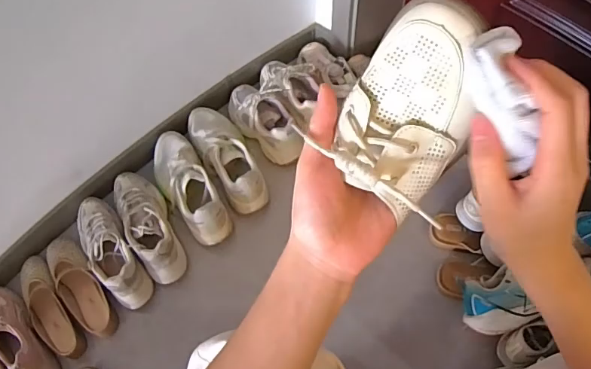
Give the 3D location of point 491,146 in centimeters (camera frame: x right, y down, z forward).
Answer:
(11.4, -2.2, 25.5)

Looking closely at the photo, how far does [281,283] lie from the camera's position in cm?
32.5

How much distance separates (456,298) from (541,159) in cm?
64.0

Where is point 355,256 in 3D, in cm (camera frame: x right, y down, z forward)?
(4.1, 5.0, 31.6)

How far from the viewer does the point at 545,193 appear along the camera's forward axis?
0.241 meters

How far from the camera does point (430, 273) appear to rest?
0.847 m

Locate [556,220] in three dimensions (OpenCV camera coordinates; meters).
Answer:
(0.154, 0.023, 0.246)

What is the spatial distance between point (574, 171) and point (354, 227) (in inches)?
5.96

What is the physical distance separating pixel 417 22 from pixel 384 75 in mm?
41

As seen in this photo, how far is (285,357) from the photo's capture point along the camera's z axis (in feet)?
1.041

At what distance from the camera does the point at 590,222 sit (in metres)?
0.714

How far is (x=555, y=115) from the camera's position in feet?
0.764

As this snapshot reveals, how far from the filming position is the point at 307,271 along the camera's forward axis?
0.319m

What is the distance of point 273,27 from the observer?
40.55 inches

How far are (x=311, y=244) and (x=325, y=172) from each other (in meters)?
0.051

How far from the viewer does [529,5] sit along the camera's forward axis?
859 millimetres
